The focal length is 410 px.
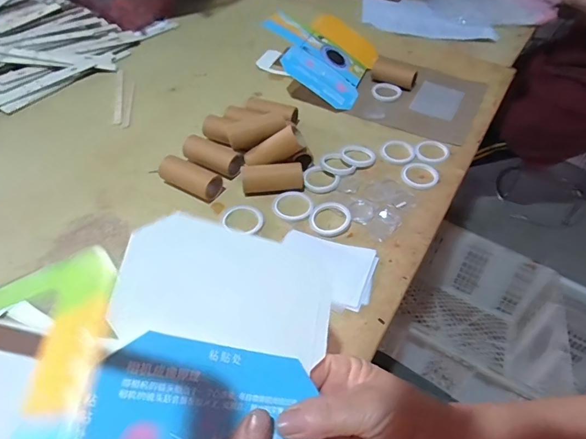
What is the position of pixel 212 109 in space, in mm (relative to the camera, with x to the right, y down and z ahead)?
(-119, -166, 629)

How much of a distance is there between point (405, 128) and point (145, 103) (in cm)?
39.3

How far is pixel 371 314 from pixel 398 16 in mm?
827

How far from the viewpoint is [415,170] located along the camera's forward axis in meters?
0.531

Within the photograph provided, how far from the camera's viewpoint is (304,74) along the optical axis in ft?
2.031

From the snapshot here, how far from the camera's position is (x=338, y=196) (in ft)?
1.654

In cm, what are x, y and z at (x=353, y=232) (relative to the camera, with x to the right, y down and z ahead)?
(7.0, 1.4, 46.5)

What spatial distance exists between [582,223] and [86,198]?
5.776 ft

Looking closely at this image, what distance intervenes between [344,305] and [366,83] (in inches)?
16.80

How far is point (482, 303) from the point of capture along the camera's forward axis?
3.332ft

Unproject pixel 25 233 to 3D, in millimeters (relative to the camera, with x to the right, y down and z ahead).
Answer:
(-287, 15, 471)

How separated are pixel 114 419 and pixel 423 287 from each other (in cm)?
98.3

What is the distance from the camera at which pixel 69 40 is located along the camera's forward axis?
2.364ft

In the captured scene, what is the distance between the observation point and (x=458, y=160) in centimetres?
54.6

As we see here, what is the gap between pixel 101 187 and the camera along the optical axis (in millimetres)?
518

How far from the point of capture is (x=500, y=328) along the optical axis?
0.971m

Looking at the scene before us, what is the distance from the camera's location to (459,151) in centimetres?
55.8

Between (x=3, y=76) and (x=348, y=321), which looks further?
(x=3, y=76)

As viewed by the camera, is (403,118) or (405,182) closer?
(405,182)

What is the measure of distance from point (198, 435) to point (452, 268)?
0.951 metres

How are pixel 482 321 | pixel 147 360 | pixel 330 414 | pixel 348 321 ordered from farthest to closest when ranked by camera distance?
pixel 482 321 → pixel 348 321 → pixel 330 414 → pixel 147 360

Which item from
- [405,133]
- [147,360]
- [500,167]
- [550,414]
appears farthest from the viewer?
[500,167]

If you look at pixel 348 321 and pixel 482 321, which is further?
pixel 482 321
